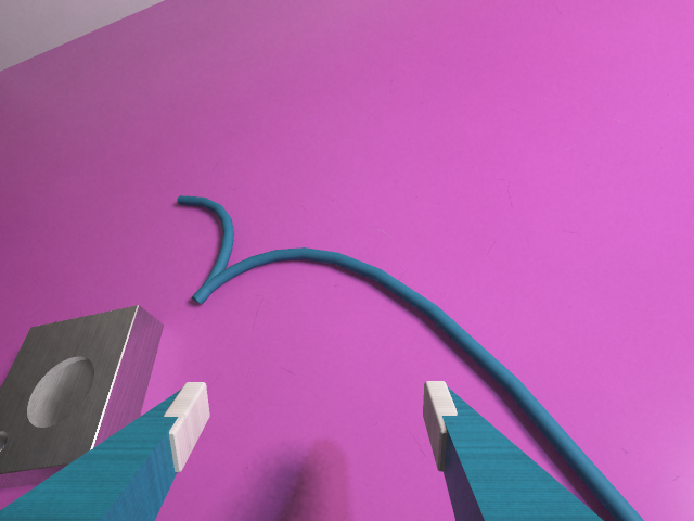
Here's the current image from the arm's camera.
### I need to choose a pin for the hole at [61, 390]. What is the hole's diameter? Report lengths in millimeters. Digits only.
33

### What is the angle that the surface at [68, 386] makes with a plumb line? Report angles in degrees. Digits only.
90

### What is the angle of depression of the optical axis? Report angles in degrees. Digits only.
50

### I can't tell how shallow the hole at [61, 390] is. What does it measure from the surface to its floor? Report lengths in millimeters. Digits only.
4

